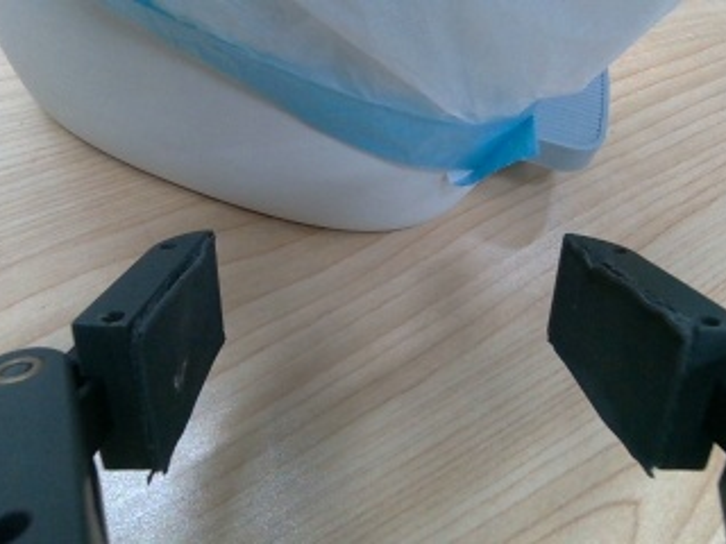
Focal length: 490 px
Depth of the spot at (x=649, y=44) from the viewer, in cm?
27.2 cm from the camera.
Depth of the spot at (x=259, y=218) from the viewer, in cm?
16.2 cm from the camera.
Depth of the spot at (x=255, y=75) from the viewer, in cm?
10.7 cm from the camera.
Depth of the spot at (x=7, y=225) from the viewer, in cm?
14.6 cm from the camera.
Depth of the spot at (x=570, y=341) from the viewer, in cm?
10.2 cm from the camera.
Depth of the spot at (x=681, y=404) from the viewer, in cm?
7.4 cm from the camera.
